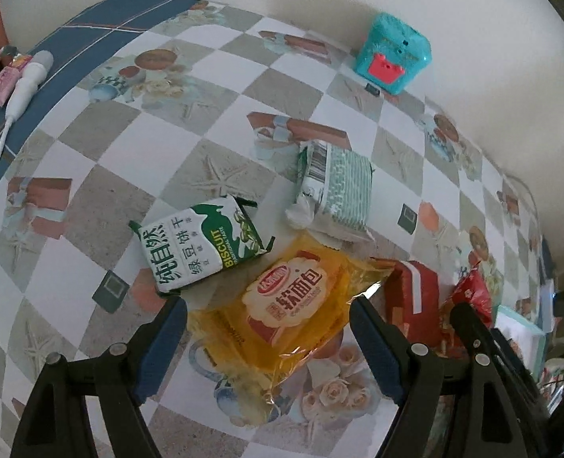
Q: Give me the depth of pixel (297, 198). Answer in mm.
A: 155 millimetres
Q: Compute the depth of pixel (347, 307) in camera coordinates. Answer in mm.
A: 118 millimetres
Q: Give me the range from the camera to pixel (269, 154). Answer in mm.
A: 188 millimetres
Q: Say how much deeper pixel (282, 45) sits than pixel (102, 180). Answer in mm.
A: 102 millimetres
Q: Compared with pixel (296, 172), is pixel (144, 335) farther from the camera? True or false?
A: False
